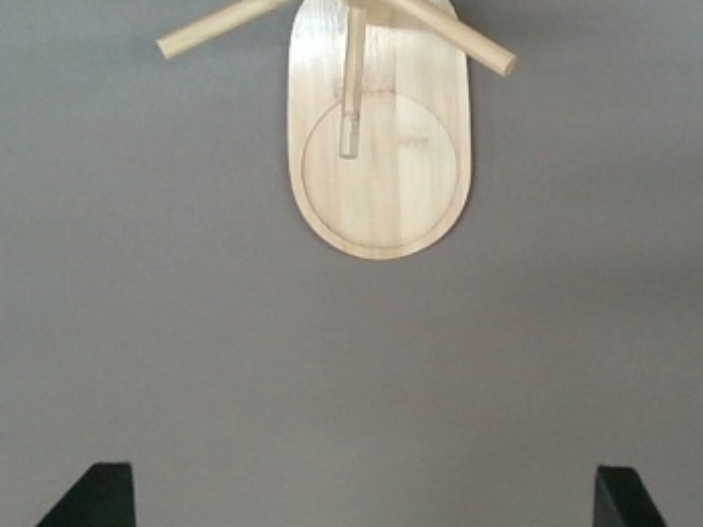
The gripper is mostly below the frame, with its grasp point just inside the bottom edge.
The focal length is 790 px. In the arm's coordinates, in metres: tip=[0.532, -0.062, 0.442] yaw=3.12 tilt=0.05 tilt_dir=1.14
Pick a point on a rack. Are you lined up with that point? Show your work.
Rack: at (376, 136)
Spot straight below the gripper: (410, 222)
Gap right in the image ≈ -0.024 m
Gap up in the image ≈ 0.065 m
Image right, in the arm's axes = (cos(yaw), sin(yaw)) = (cos(3.12), sin(3.12)) = (-1.000, 0.022)
Image up, in the arm's axes = (-sin(yaw), cos(yaw)) = (-0.022, -1.000)
Move = gap right · image right + gap up · image up = -0.024 · (-1.000, 0.022) + 0.065 · (-0.022, -1.000) = (0.023, -0.066) m
Target = tip + move = (0.532, -0.062) + (0.023, -0.066) = (0.555, -0.128) m
Length of the move = √(0.023² + (-0.066)²) = 0.070 m
Lined up (within 0.02 m)? 0.070 ≥ 0.02, so no
